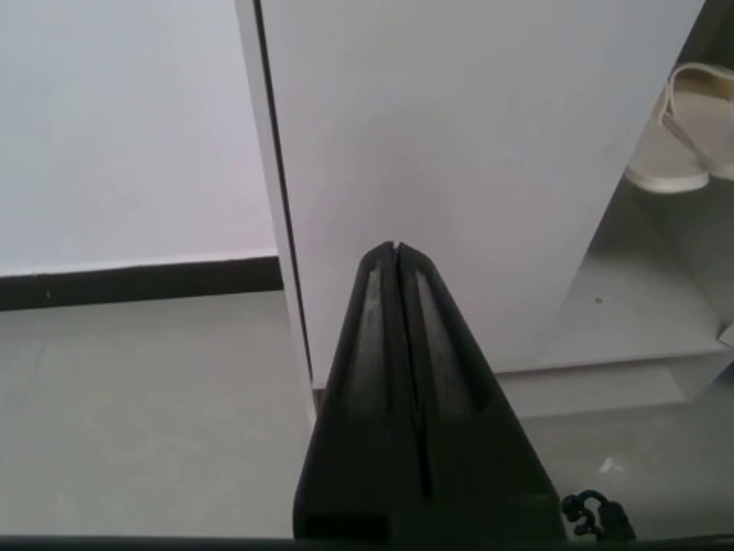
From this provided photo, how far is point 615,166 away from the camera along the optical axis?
30.4 cm

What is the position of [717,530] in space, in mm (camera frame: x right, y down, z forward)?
(355, 258, 504)

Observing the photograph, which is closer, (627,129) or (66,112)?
(627,129)

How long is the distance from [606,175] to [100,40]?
421 mm

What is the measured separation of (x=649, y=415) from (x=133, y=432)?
1.948 ft

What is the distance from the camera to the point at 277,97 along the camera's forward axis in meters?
0.243

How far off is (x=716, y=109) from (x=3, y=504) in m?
0.762

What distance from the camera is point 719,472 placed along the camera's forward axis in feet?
1.803

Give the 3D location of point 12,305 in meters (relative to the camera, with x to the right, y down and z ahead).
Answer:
(-0.444, 0.037, 0.603)

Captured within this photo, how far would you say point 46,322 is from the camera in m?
0.617

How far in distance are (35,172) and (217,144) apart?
191 mm

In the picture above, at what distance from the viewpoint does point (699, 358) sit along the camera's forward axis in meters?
0.551

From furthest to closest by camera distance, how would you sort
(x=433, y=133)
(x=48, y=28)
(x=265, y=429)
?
(x=265, y=429) > (x=48, y=28) > (x=433, y=133)

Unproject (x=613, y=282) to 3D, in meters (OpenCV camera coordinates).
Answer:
(0.264, 0.007, 0.539)

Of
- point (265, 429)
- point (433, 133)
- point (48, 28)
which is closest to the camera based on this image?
point (433, 133)

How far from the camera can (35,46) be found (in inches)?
16.63

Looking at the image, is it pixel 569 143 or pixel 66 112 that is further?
pixel 66 112

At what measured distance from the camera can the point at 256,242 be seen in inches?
23.39

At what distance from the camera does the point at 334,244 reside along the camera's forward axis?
0.319 meters

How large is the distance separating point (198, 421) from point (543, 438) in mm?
391

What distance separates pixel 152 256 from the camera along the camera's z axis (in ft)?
1.932

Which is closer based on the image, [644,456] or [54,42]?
[54,42]

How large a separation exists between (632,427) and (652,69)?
1.493 feet
